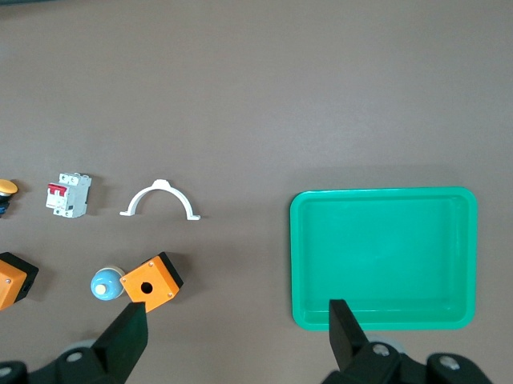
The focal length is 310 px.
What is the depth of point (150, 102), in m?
0.583
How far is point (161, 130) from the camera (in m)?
0.586
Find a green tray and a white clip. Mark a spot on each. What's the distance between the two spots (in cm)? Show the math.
Green tray: pixel (389, 251), depth ≈ 58.4 cm
White clip: pixel (161, 184), depth ≈ 58.1 cm
Difference across the image ≈ 44.7 cm
Depth difference = 58.4 − 58.1 = 0.3 cm
Distance = √(difference across the image² + depth difference²) = √(44.7² + 0.3²) = 44.7 cm
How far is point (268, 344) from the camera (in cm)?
61.0
